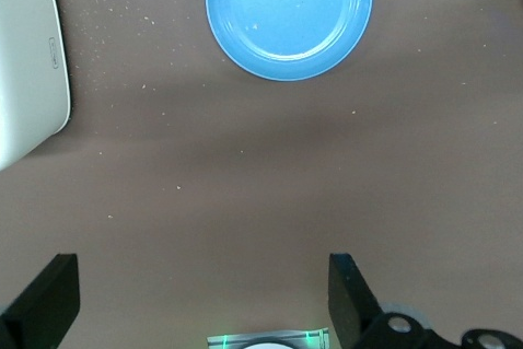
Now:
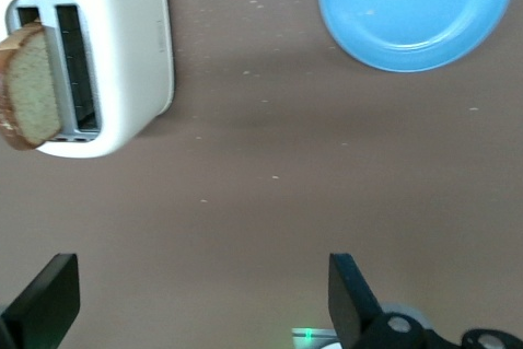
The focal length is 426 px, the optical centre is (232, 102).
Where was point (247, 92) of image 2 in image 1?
[146, 106]
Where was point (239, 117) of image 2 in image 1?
[139, 131]
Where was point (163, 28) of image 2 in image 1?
[56, 46]
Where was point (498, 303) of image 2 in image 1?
[390, 289]
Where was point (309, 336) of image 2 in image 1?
[225, 343]
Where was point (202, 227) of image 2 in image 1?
[110, 243]
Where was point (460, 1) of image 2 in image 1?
[332, 15]
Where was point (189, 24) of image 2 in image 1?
[85, 41]
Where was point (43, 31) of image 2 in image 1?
out of view
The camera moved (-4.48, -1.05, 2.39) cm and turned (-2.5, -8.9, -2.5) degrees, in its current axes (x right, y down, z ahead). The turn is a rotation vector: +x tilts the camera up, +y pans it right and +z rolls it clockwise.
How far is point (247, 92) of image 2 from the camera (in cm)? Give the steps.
Match in image 1: (146, 106)
Lens distortion: small
Corrected for the turn = (146, 106) rotated by (2.5, 8.9, 2.5) degrees = (214, 85)
Parallax in x = 214 − 247 = -33 px
Pixels from centre = 214 − 232 = -18 px
Depth = (focal length × move right − pixels from centre × move ahead) / parallax = (426 × (-4.48) − (-18) × 2.39) / (-33) = (-1908.48 − (-43.02)) / (-33) = -1865.46 / (-33) = 56.5 cm
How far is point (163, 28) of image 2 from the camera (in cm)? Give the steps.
Match in image 1: (56, 46)
Lens distortion: small
Corrected for the turn = (56, 46) rotated by (2.5, 8.9, 2.5) degrees = (131, 24)
Parallax in x = 131 − 163 = -32 px
Pixels from centre = 131 − 232 = -101 px
Depth = (focal length × move right − pixels from centre × move ahead) / parallax = (426 × (-4.48) − (-101) × 2.39) / (-32) = (-1908.48 − (-241.39)) / (-32) = -1667.09 / (-32) = 52.1 cm
